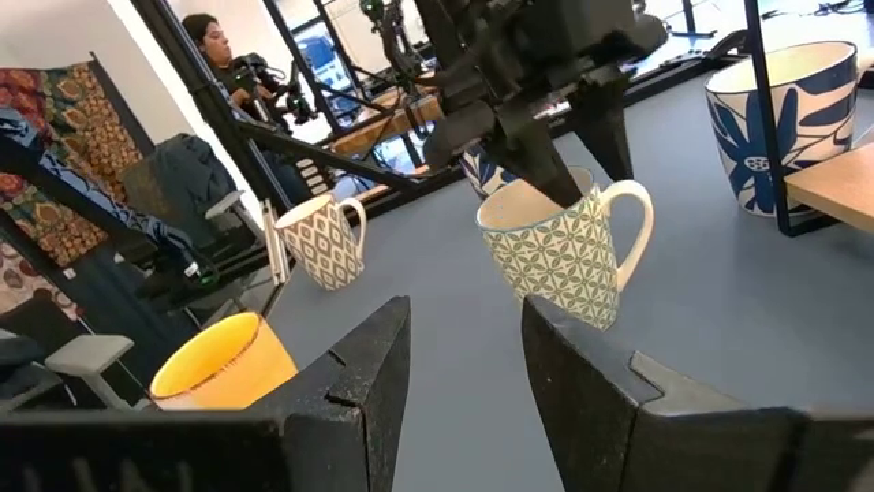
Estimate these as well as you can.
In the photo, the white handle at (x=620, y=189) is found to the right of the gripper.
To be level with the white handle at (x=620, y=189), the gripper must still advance 7.4 inches.
